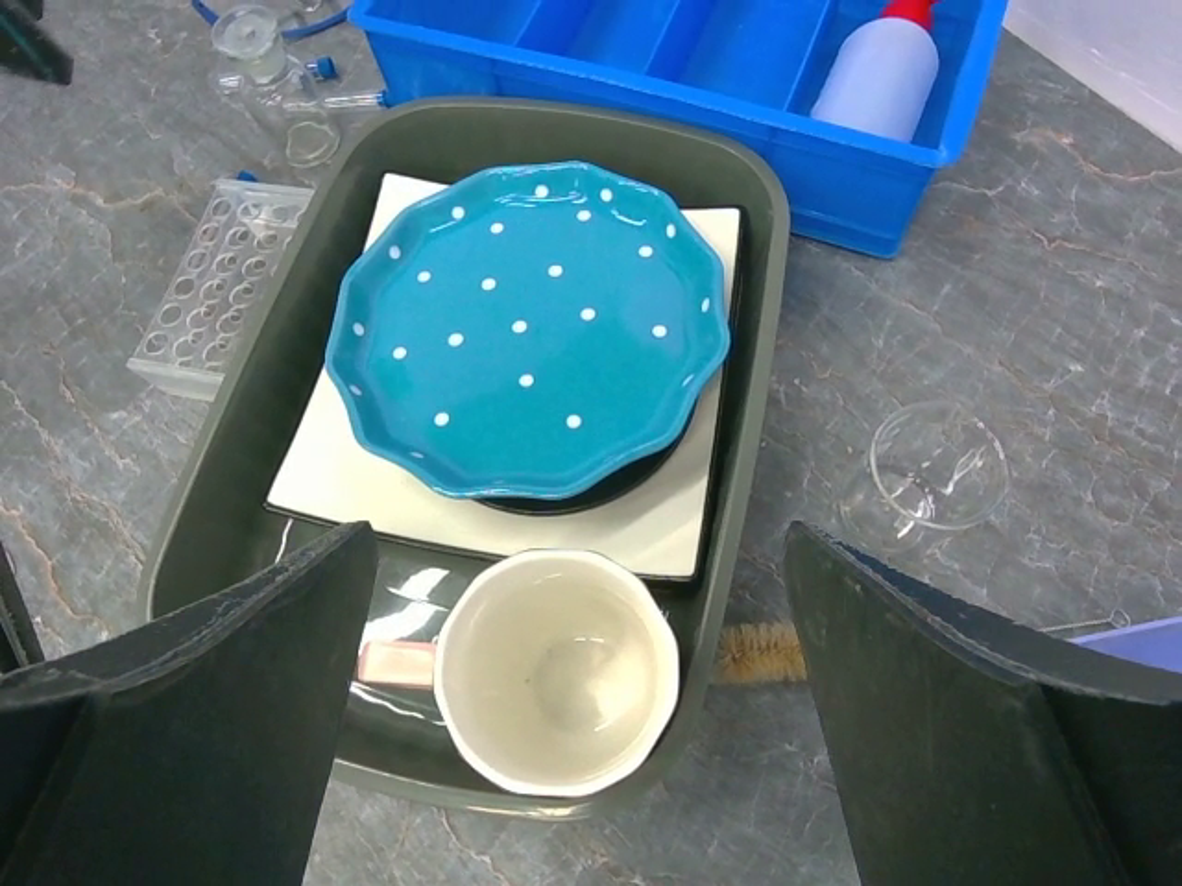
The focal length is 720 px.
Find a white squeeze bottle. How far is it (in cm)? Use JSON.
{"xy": [876, 91], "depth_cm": 40.1}
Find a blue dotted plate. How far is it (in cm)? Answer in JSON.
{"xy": [530, 336], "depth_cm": 36.3}
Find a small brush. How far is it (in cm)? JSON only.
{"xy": [758, 654], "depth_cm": 32.9}
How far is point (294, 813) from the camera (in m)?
0.11
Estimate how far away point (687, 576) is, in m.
0.32
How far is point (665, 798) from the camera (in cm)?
32.9
